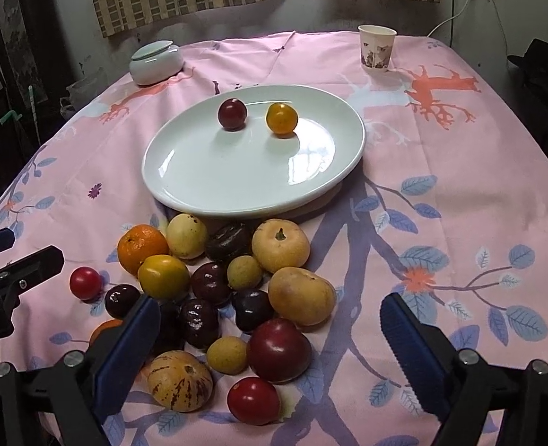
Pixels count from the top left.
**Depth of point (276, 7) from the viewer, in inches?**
Close to 39.0 inches.

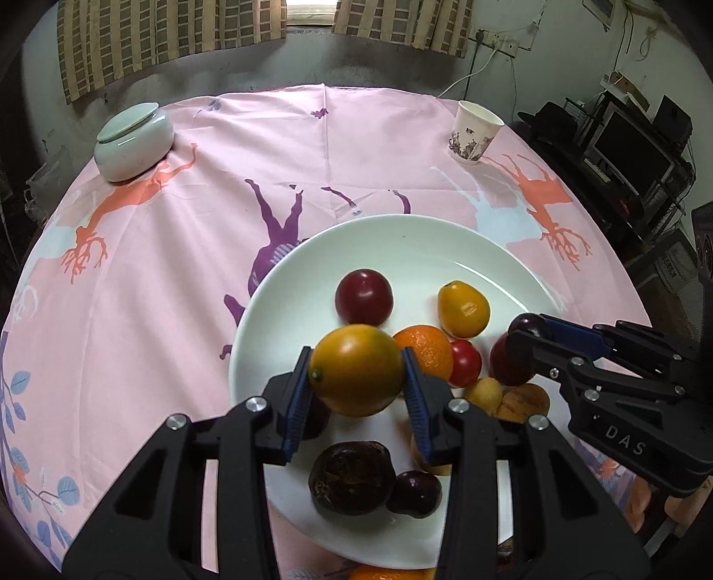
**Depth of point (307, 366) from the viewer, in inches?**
Close to 4.1 inches.

